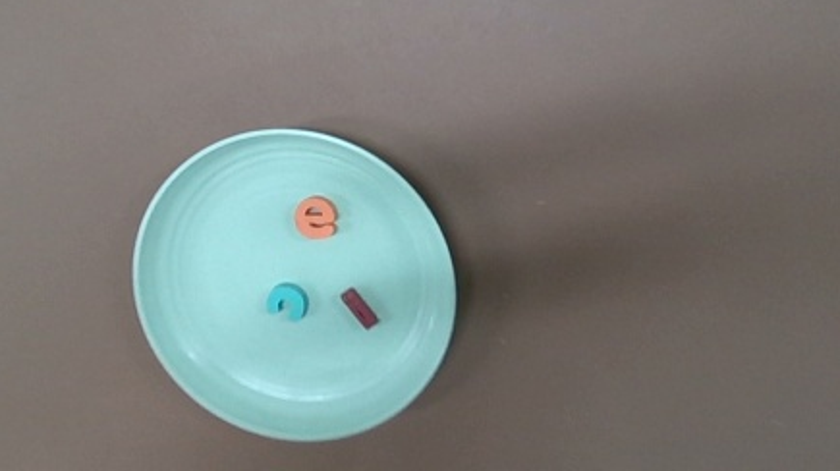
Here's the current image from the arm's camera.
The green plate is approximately one hundred ninety-six millimetres in width.
